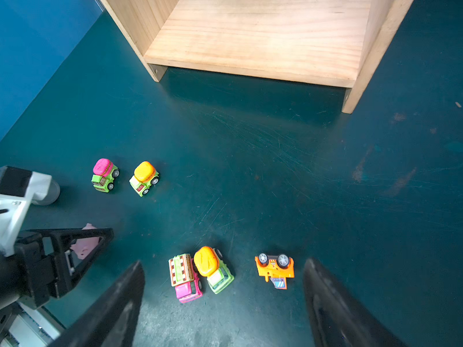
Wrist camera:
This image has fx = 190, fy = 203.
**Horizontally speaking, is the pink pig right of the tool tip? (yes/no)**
no

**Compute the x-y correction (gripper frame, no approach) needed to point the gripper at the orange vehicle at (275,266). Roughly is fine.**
7 cm right and 12 cm down

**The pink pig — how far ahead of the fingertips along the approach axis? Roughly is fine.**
12 cm

